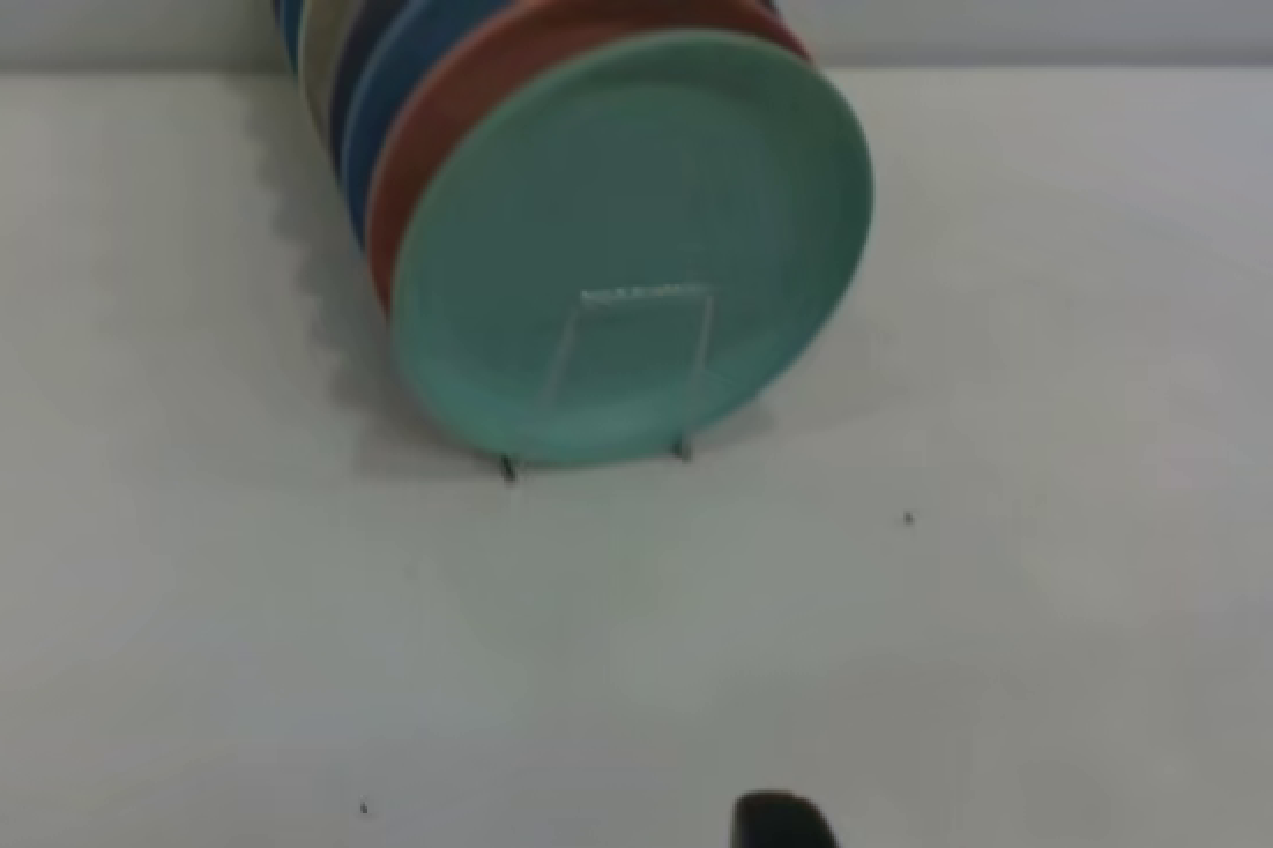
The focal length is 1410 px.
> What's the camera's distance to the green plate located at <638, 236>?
Approximately 55.8cm
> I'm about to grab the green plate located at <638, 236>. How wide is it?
Approximately 19.8cm
